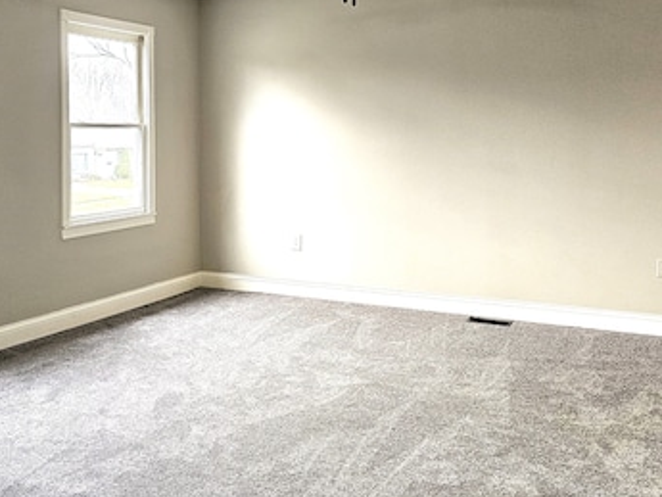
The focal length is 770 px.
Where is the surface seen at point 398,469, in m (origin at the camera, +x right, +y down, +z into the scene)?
(0.24, 0.83, 3.10)

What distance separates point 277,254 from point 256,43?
1715 millimetres

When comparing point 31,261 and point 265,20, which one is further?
point 265,20

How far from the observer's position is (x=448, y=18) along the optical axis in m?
5.52

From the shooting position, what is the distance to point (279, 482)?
9.60 ft

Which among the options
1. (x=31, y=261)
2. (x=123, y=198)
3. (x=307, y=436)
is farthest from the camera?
(x=123, y=198)

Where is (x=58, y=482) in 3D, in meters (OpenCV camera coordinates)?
(-1.00, 0.86, 2.83)

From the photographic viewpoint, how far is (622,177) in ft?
17.2

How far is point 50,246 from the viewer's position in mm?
4874

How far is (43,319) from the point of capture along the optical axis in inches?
189

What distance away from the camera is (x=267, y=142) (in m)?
6.20

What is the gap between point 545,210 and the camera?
544cm

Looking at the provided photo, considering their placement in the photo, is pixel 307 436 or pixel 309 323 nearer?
pixel 307 436

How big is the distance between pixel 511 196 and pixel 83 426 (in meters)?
3.36

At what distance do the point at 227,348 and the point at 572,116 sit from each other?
2739mm

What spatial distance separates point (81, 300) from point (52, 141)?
43.8 inches

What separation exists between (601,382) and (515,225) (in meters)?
1.54

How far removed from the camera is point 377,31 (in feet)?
18.8

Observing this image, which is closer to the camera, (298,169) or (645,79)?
(645,79)

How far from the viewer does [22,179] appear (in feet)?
15.1

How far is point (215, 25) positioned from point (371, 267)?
2.35 metres

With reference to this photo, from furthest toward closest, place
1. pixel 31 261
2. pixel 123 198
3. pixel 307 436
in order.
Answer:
pixel 123 198 → pixel 31 261 → pixel 307 436

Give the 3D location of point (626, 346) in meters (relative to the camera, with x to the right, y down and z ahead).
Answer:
(1.73, 0.56, 4.95)
